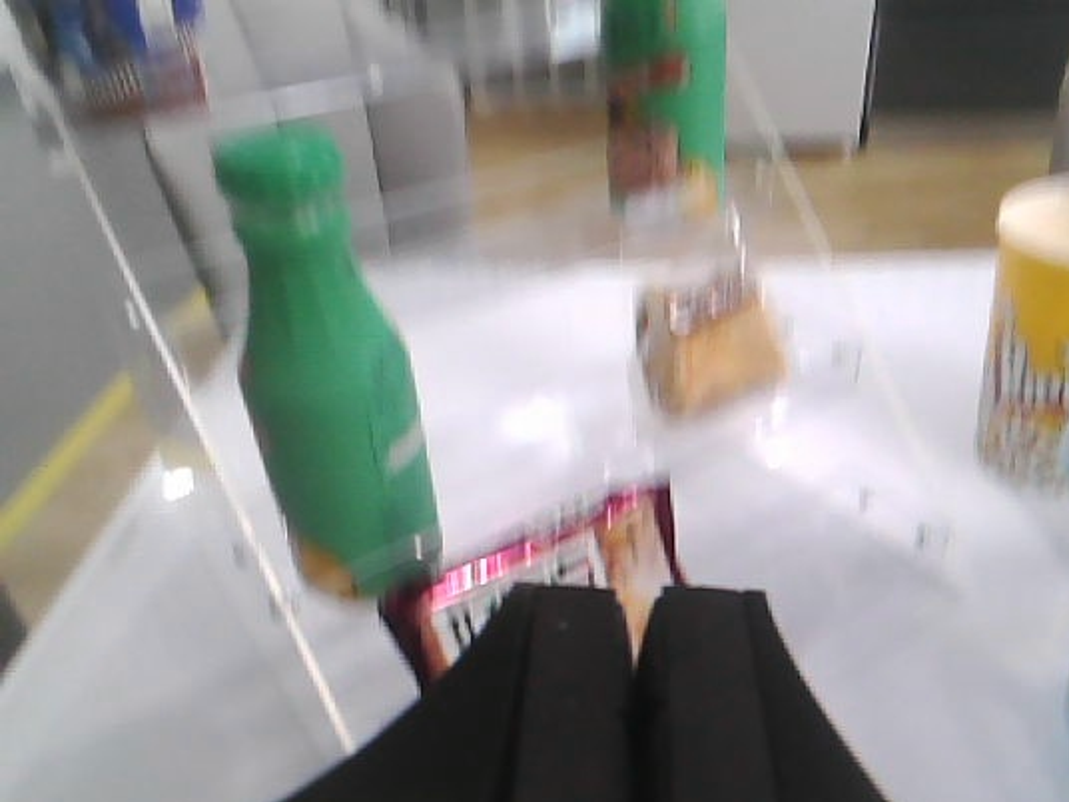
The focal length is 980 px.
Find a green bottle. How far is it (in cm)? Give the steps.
Position in the image: (326, 370)
Opposite edges: (251, 132), (389, 584)
Size in the image = sqrt((389 - 251)^2 + (584 - 132)^2) = 473 px
Real size: about 18.8 cm
Depth = focal length * real size / size in the image = 980 * 18.8 / 473 = 39.0 cm
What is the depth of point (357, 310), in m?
0.37
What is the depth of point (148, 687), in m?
0.53
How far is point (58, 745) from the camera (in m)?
0.50
